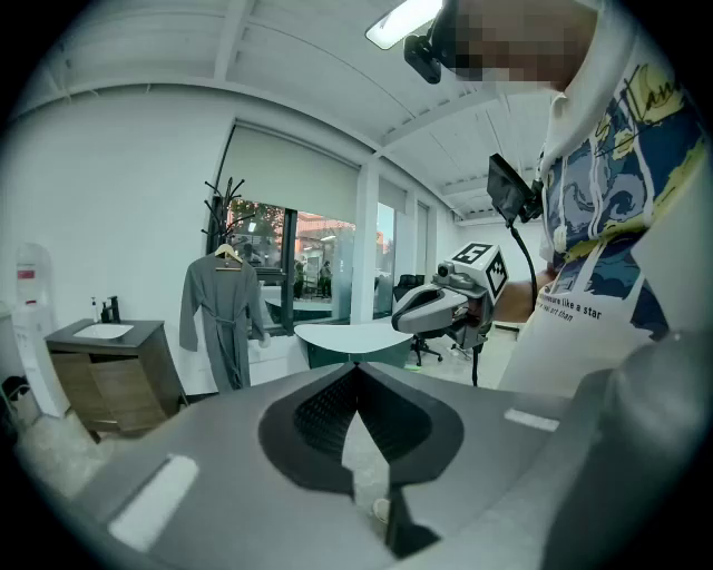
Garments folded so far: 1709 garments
1. Where along the depth axis is the robe located at (225, 317), counting from the camera? Round it.
88 cm
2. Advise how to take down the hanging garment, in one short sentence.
Lift it by the hanger so the fabric doesn't get pulled or slip off.
3. So how far away from us is the spot at (296, 205) in this picture? Round it.
154 cm
4. How far away from the viewer does the spot at (466, 361) sit? Round it.
184 cm
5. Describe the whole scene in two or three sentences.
A fisheye view shows a bright white room with windows, a garment on a hanger, a small sink cabinet and a table. On the right, a person in a patterned top holds a gripper device with black-and-white square markers on it. Dark gripper jaws fill the bottom of the view.
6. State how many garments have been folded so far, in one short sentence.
So far, 1709 garments have been folded.
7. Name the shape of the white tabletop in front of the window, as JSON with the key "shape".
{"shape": "oval"}
